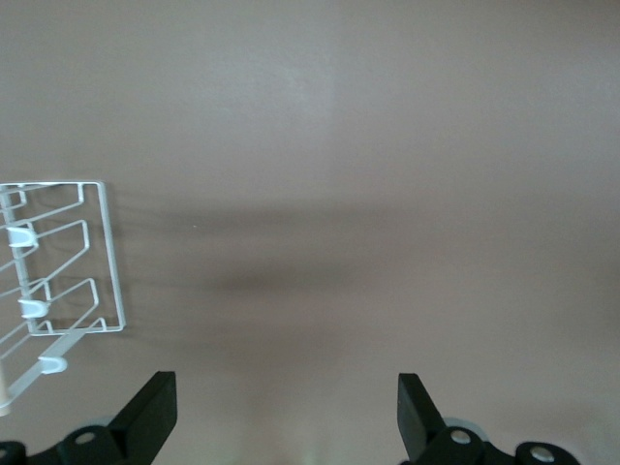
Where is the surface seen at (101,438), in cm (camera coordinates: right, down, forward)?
(-5.9, 5.6, 10.4)

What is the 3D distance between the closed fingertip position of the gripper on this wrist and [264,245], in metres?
0.40

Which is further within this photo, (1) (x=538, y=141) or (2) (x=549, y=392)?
(2) (x=549, y=392)

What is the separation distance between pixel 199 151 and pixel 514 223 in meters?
0.48

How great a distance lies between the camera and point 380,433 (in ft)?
2.18

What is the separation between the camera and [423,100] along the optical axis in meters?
0.52

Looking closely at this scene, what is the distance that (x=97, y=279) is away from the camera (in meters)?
0.55

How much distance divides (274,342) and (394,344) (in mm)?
197

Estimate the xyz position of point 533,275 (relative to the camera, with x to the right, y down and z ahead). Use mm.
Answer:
(357, 63, 604)

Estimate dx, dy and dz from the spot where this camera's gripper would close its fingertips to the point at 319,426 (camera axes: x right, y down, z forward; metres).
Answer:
(0.021, 0.270, 0.488)

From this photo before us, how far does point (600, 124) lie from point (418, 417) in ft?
2.02

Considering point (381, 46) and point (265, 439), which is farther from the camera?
point (265, 439)

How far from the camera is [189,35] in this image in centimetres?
47.7

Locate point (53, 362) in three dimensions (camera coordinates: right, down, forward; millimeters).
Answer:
(-291, 141, 417)

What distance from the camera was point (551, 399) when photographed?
2.205ft

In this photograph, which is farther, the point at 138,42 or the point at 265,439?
the point at 265,439

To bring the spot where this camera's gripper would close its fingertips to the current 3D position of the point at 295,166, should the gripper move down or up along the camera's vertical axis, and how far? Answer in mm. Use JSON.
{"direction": "up", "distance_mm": 162}

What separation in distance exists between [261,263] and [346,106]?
257 millimetres

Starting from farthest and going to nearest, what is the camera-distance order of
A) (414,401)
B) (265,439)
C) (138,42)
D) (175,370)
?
1. (265,439)
2. (175,370)
3. (138,42)
4. (414,401)

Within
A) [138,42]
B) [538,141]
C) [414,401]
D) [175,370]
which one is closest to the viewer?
[414,401]

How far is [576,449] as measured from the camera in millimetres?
706

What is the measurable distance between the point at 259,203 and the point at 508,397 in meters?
0.56

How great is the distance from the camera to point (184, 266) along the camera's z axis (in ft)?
1.83

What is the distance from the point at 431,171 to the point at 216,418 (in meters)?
0.53

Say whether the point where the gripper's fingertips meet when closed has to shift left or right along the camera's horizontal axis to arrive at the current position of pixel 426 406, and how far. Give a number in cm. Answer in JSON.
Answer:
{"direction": "right", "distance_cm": 4.7}

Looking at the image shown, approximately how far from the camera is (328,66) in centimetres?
49.9

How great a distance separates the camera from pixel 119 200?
0.53 meters
